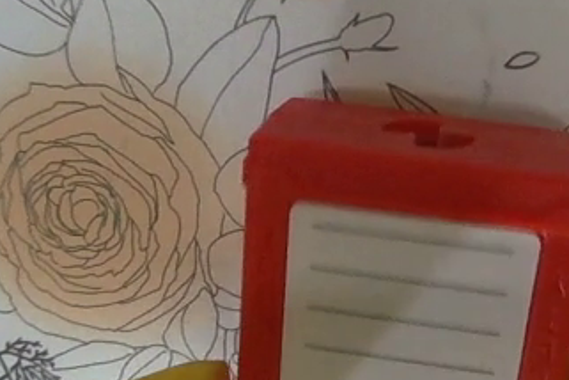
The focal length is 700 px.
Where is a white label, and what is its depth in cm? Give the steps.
Pixel: (406, 304)
Edge pixels: (285, 317), (522, 351)
Apparent size = √((522 − 285)² + (351 − 317)²) = 239 px
Physical size ≈ 2.7 cm
Distance from the camera = focal length × physical size / apparent size = 700 × 2.7 / 239 = 7.9 cm
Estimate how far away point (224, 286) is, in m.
0.102
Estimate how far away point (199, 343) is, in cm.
10.4
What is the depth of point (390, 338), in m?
0.078
